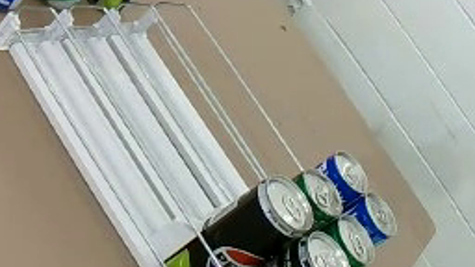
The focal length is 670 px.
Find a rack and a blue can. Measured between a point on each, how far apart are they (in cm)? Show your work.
Rack: pixel (125, 117), depth ≈ 67.4 cm
Blue can: pixel (344, 169), depth ≈ 66.9 cm
Difference across the image ≈ 22.9 cm
Depth difference = 67.4 − 66.9 = 0.5 cm
Total distance = √(difference across the image² + depth difference²) = √(22.9² + 0.5²) = 22.9 cm
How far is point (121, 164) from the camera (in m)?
0.628
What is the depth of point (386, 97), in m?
2.191
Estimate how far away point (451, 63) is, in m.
2.078
